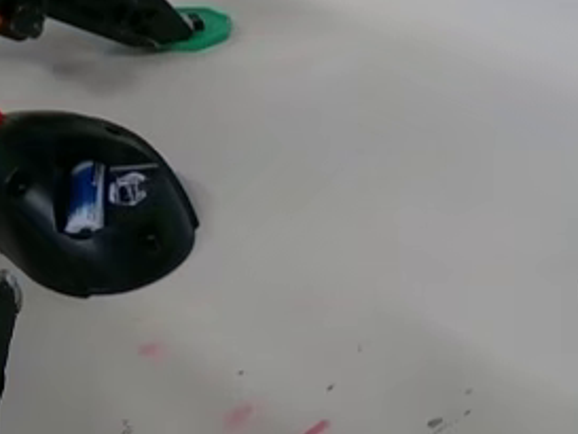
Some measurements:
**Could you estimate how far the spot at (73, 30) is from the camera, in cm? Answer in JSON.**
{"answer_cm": 41.6}

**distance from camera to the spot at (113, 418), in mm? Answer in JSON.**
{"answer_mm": 208}

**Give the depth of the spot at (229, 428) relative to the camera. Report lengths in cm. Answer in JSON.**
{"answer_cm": 20.5}

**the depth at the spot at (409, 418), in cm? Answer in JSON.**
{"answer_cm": 20.8}

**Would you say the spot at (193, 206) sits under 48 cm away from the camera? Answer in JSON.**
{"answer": true}

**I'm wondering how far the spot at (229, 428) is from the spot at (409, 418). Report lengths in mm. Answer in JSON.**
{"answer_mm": 45}

